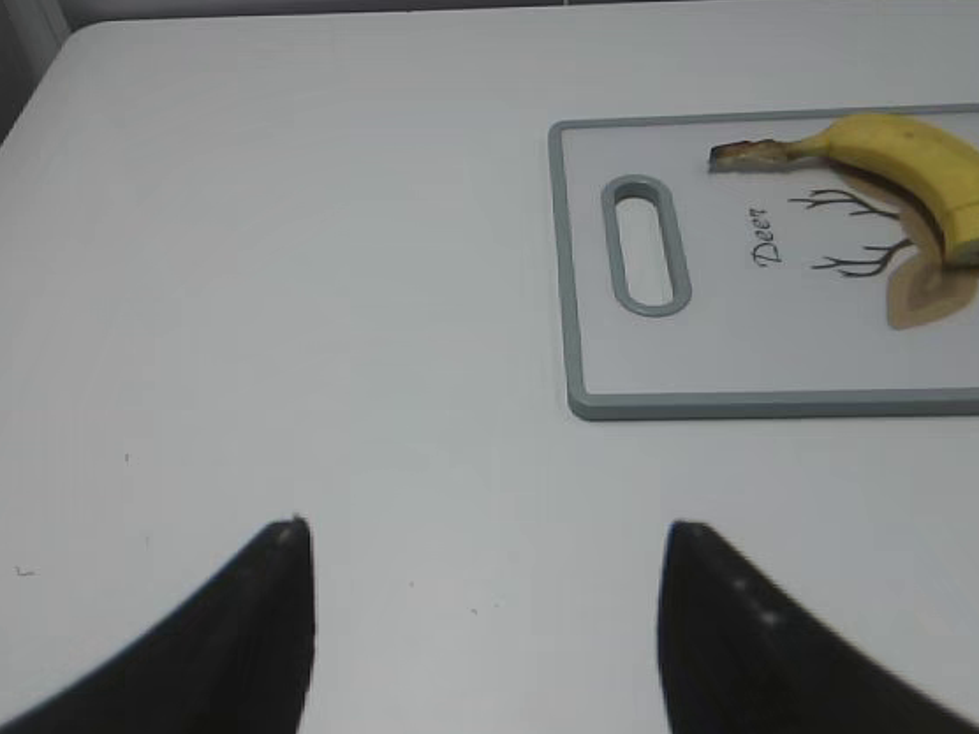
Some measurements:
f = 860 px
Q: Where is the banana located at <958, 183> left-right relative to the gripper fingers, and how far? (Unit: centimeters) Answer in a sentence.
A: Compared with the fingertips, the banana located at <958, 183> sits off to the side by 24.7 centimeters right.
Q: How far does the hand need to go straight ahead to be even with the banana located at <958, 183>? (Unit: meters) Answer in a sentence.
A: The banana located at <958, 183> lies ahead of the gripper tips, along the gripper axis, by 0.350 meters.
